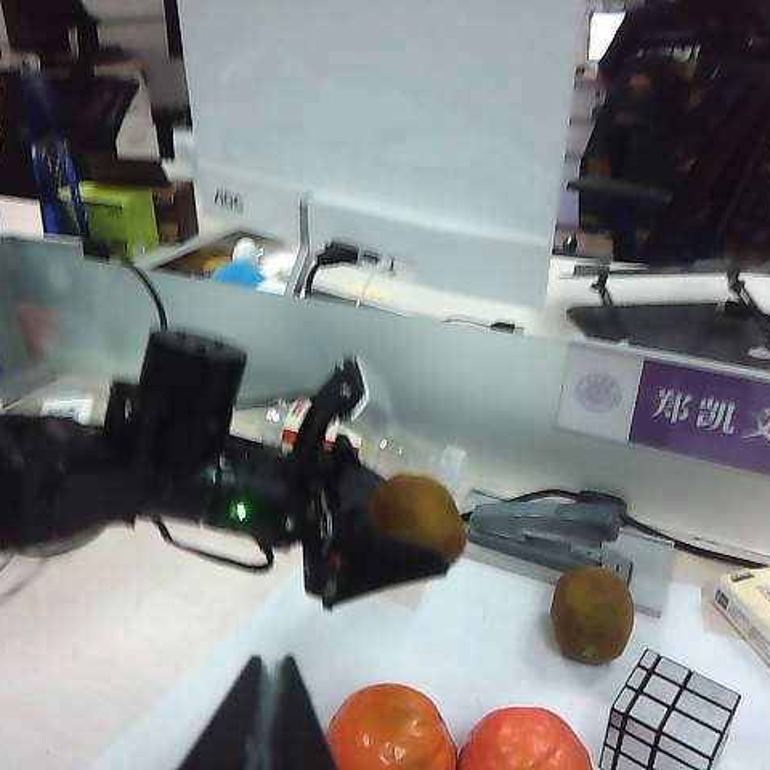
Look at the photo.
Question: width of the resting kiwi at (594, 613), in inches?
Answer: 2.2 inches

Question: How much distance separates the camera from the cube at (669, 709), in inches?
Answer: 16.9 inches

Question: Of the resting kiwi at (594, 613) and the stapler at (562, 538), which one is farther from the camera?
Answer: The stapler

